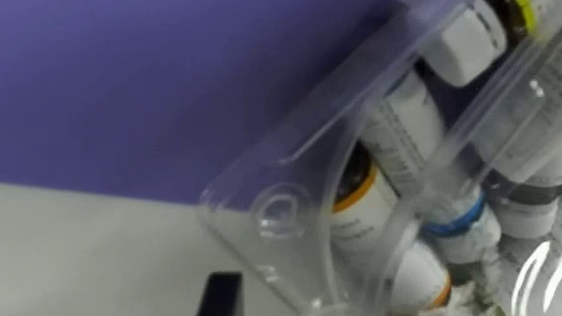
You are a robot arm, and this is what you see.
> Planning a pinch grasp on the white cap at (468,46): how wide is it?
about 0.8 in
